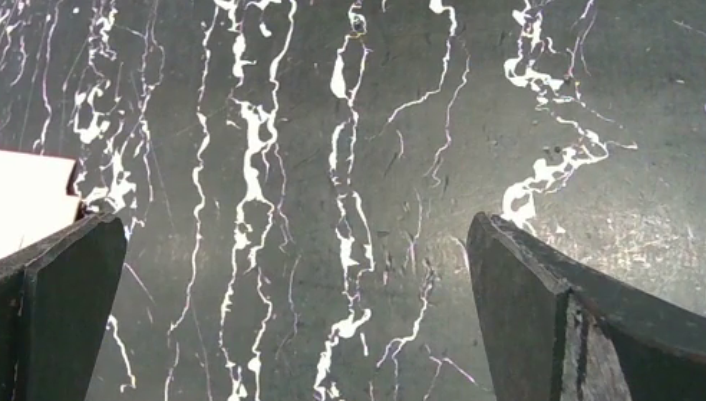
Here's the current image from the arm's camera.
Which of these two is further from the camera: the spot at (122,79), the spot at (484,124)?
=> The spot at (122,79).
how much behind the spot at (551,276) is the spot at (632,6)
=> 8.4 inches.
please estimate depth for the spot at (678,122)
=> 11.7 inches.
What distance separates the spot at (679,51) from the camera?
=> 11.9 inches.
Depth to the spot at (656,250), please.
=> 11.4 inches.
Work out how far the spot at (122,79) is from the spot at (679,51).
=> 13.3 inches.
